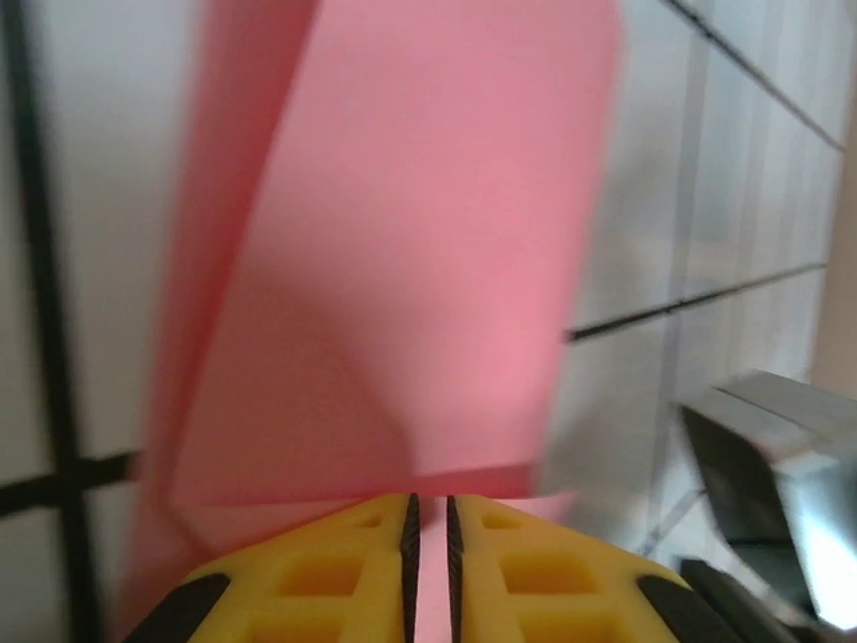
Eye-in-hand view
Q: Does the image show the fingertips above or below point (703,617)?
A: In the image, the fingertips are above point (703,617).
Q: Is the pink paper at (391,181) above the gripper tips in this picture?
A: Yes.
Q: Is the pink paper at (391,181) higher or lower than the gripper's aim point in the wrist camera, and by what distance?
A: Around 5.4 centimetres up, I think.
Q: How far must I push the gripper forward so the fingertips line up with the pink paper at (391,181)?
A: Close to 2.2 centimetres.
